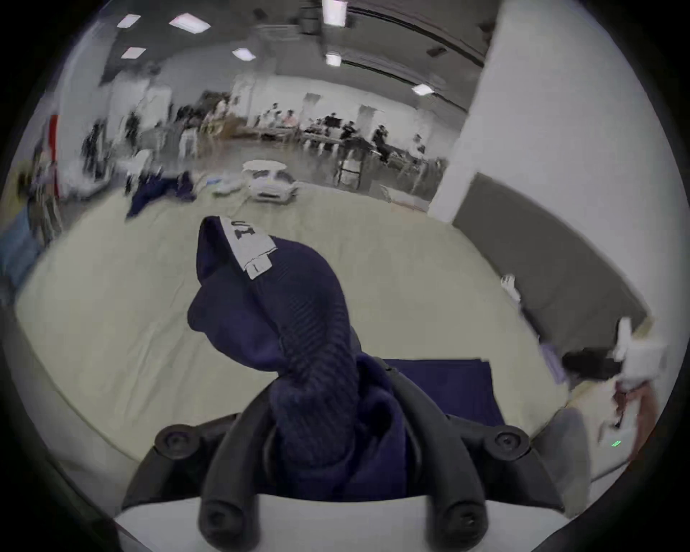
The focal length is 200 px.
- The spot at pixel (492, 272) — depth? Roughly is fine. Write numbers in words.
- Seventy-five centimetres
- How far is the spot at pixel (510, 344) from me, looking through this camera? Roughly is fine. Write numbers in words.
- Forty-three centimetres
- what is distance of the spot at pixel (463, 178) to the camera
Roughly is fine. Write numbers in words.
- One hundred eleven centimetres
